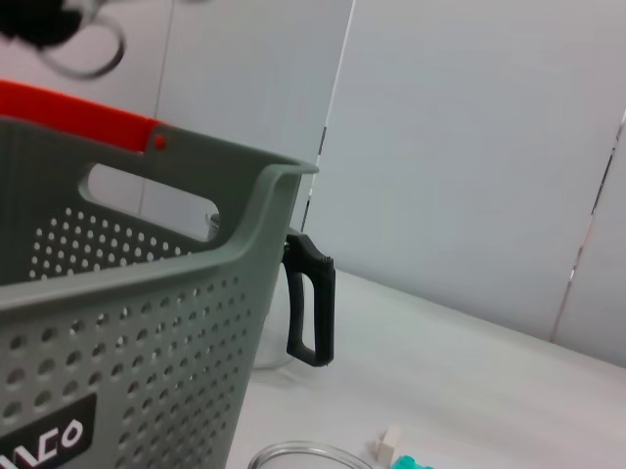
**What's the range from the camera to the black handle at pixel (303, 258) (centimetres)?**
48.1

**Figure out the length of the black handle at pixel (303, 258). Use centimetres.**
10.4

